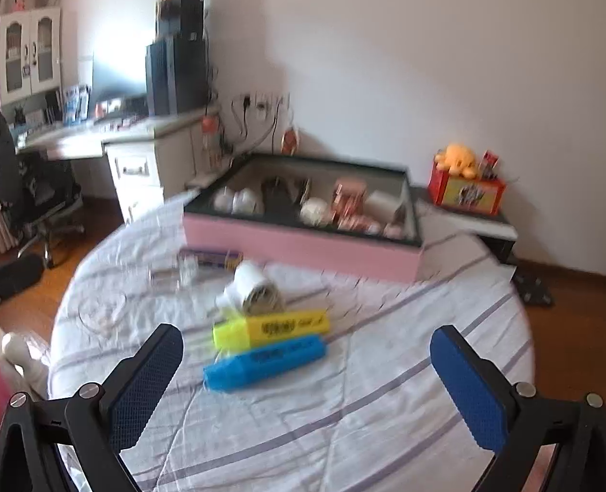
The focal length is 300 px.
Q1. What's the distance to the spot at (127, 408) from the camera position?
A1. 2.5 inches.

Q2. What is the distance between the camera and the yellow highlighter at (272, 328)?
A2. 9.7 inches.

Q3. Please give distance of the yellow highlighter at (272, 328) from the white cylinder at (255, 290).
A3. 1.5 inches.

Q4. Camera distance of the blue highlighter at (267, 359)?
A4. 8.7 inches.

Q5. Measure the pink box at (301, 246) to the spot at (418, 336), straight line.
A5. 6.1 inches.

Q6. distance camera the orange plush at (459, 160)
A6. 43.0 inches.

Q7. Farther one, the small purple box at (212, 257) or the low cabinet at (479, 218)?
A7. The low cabinet.

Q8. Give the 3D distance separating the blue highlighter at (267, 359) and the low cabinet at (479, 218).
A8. 48.5 inches.

